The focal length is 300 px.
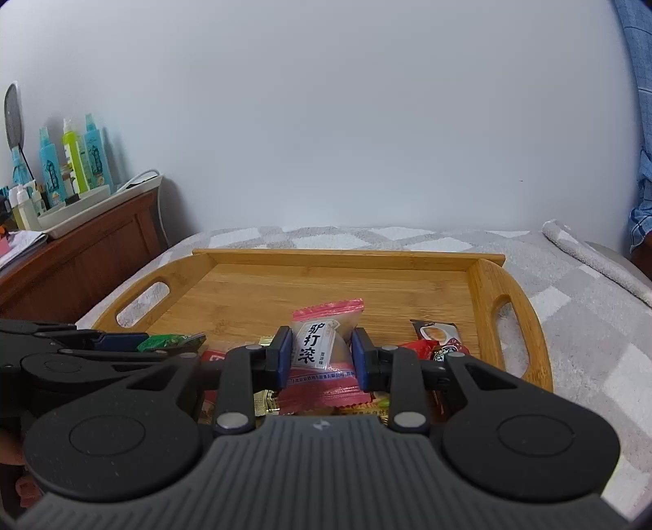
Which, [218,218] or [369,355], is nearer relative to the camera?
[369,355]

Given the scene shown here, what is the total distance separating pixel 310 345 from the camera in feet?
0.44

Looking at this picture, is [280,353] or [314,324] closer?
[280,353]

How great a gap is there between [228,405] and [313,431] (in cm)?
2.2

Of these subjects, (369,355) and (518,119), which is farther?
(518,119)

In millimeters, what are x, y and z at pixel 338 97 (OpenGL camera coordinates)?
(26, 259, -439)

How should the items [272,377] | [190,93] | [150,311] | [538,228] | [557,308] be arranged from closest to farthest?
[272,377] < [557,308] < [150,311] < [538,228] < [190,93]

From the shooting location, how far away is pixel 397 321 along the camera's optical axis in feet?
0.78

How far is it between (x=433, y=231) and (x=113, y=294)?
52.7cm

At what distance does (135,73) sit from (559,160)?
0.86 m

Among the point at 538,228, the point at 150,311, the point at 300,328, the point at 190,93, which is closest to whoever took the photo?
the point at 300,328

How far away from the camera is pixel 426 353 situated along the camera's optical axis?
0.16m

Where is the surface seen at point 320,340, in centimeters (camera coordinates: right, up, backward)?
(-0.1, -3.6, -13.4)

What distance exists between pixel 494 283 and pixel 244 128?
47.4 cm

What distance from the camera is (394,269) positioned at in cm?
30.9

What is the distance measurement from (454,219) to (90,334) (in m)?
0.52

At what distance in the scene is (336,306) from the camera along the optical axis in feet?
0.51

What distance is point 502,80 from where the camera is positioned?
34.9cm

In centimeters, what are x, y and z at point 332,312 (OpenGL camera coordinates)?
(0.5, -2.7, -15.2)

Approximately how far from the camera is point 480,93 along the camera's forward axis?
0.37 m

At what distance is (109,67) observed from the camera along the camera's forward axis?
0.49 meters

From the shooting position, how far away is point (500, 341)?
194mm

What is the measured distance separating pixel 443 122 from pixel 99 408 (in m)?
0.50
